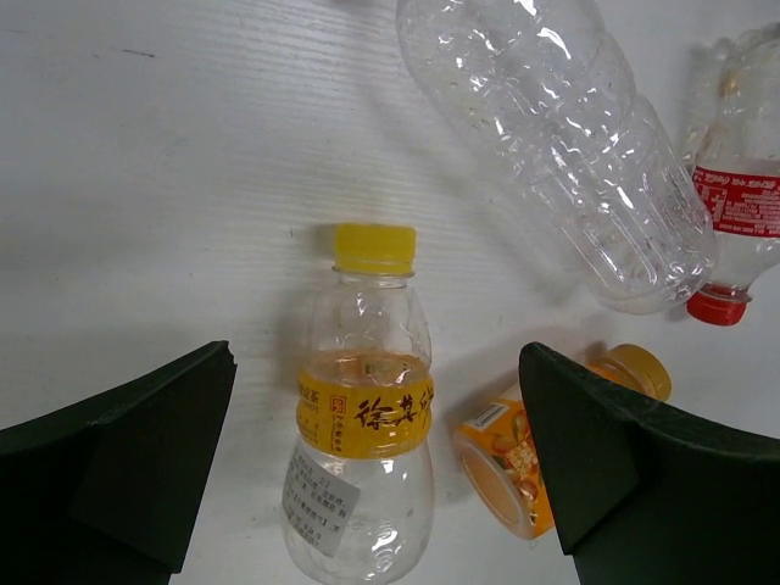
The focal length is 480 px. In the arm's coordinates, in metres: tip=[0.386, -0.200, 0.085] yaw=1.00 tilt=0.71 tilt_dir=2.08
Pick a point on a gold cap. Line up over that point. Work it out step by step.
Gold cap: at (369, 249)
Spot straight below the gripper: (327, 303)
Error right in the image ≈ 0.012 m
Error up in the image ≈ 0.026 m
Image right, in the arm's axes = (cos(yaw), sin(yaw)) = (cos(1.00), sin(1.00)) = (0.540, 0.841)
Image up, in the arm's axes = (-sin(yaw), cos(yaw)) = (-0.841, 0.540)
Move = error right · image right + error up · image up = 0.012 · (0.540, 0.841) + 0.026 · (-0.841, 0.540) = (-0.015, 0.024) m
New position = tip + move = (0.386, -0.200) + (-0.015, 0.024) = (0.371, -0.176) m
Distance to move = √((-0.015)² + 0.024²) = 0.028 m
Lined up already (within 0.02 m)? 0.028 ≥ 0.02, so no
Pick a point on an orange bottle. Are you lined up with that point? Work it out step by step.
Orange bottle: at (494, 444)
Spot straight below the gripper: (327, 303)
Error right in the image ≈ 0.071 m
Error up in the image ≈ -0.071 m
Image right, in the arm's axes = (cos(yaw), sin(yaw)) = (cos(1.00), sin(1.00)) = (0.540, 0.841)
Image up, in the arm's axes = (-sin(yaw), cos(yaw)) = (-0.841, 0.540)
Move = error right · image right + error up · image up = 0.071 · (0.540, 0.841) + (-0.071) · (-0.841, 0.540) = (0.098, 0.021) m
New position = tip + move = (0.386, -0.200) + (0.098, 0.021) = (0.484, -0.179) m
Distance to move = √(0.098² + 0.021²) = 0.100 m
Lined up (within 0.02 m)? 0.100 ≥ 0.02, so no
